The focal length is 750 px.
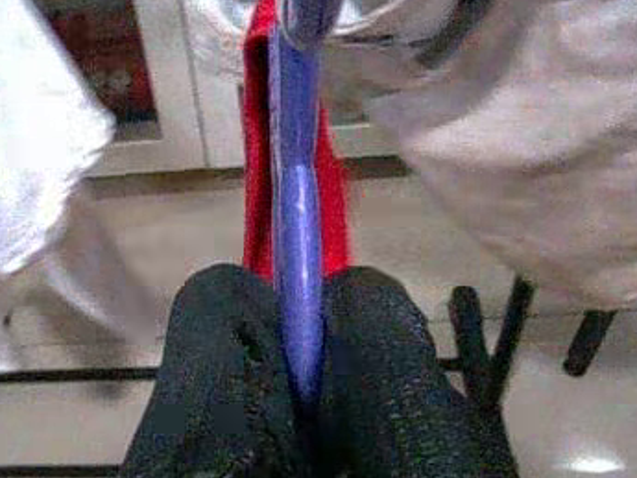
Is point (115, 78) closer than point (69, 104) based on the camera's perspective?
No

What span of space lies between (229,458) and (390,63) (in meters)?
0.417

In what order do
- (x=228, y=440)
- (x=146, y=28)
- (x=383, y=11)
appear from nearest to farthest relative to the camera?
(x=228, y=440) < (x=383, y=11) < (x=146, y=28)

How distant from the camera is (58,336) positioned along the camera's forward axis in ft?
3.156

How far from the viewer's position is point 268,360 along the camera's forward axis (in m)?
0.073

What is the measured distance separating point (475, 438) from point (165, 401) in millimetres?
28

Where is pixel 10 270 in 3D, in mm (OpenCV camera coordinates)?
(-185, 19, 435)

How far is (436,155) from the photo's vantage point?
19.51 inches

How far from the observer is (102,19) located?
968mm

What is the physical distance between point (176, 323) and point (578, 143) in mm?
399

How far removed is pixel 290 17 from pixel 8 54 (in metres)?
0.360

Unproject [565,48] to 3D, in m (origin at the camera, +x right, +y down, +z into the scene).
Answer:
(0.131, -0.102, 0.416)

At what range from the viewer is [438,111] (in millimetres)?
479

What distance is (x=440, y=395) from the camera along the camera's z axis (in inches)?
2.68

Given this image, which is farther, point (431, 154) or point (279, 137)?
point (431, 154)

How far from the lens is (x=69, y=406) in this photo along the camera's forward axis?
88.7 cm

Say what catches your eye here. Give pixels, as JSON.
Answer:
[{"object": "purple hanger", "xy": [307, 0]}]

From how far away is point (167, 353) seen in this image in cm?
7.6
